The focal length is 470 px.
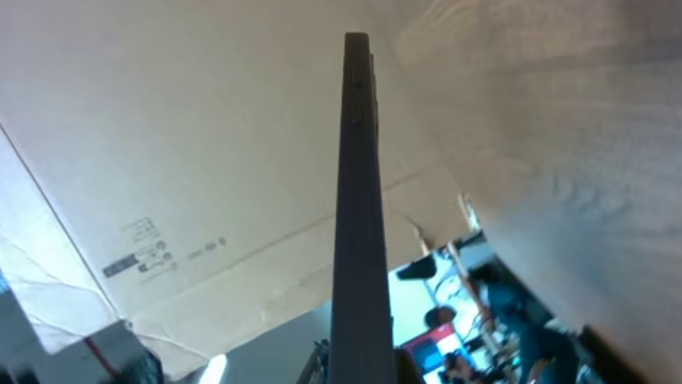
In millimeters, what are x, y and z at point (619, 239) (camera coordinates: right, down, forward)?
(176, 30, 282)

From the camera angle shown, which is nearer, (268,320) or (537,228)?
(537,228)

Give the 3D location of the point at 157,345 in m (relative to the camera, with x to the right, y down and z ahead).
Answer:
(-0.346, 0.291, 0.909)

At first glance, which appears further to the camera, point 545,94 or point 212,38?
point 212,38

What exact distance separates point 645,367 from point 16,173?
95.4 cm

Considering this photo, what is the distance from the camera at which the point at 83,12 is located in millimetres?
812

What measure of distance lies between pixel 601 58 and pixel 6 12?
0.92 meters

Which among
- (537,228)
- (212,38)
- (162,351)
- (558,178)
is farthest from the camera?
(162,351)

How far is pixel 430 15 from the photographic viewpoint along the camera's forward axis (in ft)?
1.46

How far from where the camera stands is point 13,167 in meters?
0.84

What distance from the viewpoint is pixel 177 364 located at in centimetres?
91.9

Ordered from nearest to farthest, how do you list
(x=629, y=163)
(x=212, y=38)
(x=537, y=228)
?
(x=629, y=163)
(x=537, y=228)
(x=212, y=38)

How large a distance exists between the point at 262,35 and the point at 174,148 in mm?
252

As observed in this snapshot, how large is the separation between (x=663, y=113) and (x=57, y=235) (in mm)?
937

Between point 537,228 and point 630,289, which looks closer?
point 630,289

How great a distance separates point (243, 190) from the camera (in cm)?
86.9

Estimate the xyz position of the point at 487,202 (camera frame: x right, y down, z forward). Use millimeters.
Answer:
(213, 15, 668)

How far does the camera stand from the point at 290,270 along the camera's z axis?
89.8 cm

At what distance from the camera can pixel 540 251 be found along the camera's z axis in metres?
0.50

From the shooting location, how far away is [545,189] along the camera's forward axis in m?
0.38

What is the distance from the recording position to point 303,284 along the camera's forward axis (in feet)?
2.97

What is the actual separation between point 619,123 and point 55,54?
0.88m

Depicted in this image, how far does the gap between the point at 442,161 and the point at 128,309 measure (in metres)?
0.65
